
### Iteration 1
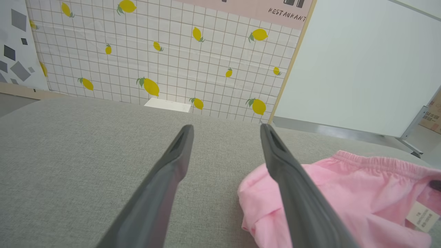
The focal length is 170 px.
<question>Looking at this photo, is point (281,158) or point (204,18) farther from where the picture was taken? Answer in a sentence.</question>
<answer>Of point (281,158) and point (204,18), the more distant from the viewpoint is point (204,18).</answer>
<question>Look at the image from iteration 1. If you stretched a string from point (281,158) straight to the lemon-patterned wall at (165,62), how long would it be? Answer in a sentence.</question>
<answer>The 3D distance between point (281,158) and the lemon-patterned wall at (165,62) comes to 83.2 centimetres.</answer>

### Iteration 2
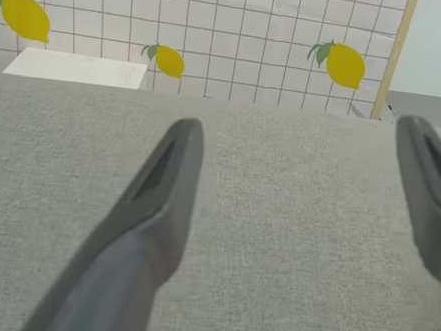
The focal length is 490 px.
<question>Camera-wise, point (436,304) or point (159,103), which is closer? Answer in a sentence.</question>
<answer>Between point (436,304) and point (159,103), the one that comes first in depth is point (436,304).</answer>
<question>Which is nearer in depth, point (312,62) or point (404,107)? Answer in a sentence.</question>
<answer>Of point (312,62) and point (404,107), the one in front from the camera's view is point (312,62).</answer>
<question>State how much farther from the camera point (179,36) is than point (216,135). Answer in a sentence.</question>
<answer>The front-to-back separation from point (216,135) back to point (179,36) is 50.4 centimetres.</answer>
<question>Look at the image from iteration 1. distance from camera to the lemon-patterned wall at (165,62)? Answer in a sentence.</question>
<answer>The depth of the lemon-patterned wall at (165,62) is 80.4 centimetres.</answer>
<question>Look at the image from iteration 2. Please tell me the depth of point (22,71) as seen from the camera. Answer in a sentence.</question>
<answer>The distance from the camera to point (22,71) comes out to 84.1 centimetres.</answer>
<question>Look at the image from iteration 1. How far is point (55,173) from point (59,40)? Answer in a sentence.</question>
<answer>In the real scene, point (55,173) and point (59,40) are separated by 88.5 centimetres, point to point.</answer>
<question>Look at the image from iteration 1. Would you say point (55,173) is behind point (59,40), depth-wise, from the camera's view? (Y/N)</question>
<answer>N.</answer>
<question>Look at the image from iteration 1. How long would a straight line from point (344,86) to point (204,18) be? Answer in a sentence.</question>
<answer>Taking depth into account, point (344,86) and point (204,18) are 91.9 centimetres apart.</answer>
